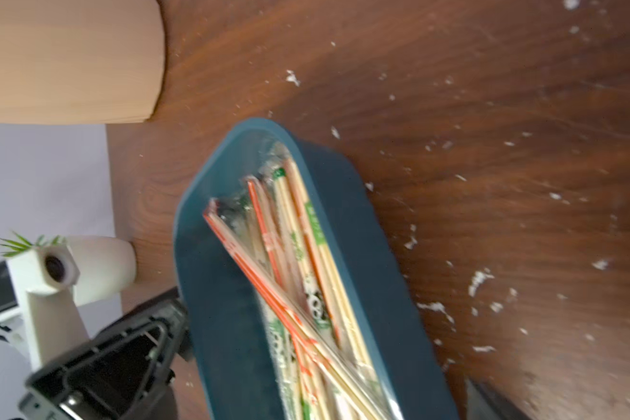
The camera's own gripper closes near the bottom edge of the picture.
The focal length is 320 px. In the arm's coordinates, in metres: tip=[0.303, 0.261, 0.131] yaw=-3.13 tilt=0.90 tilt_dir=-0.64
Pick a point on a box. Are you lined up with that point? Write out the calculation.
Box: at (229, 329)
Spot straight below the gripper: (462, 330)
Gap right in the image: about -0.154 m
Gap up in the image: about -0.021 m
Image right, in the arm's axes = (cos(yaw), sin(yaw)) = (cos(-3.13), sin(-3.13)) = (-1.000, -0.012)
Image up, in the arm's axes = (-sin(yaw), cos(yaw)) = (0.012, -1.000)
Move = gap right * image right + gap up * image up = -0.154 * (-1.000, -0.012) + (-0.021) * (0.012, -1.000) = (0.154, 0.023) m
Target = tip + move = (0.303, 0.261) + (0.154, 0.023) = (0.457, 0.284) m
Length of the move = sqrt(0.154^2 + 0.023^2) = 0.156 m
Lined up (within 0.02 m)? 0.156 >= 0.02, so no
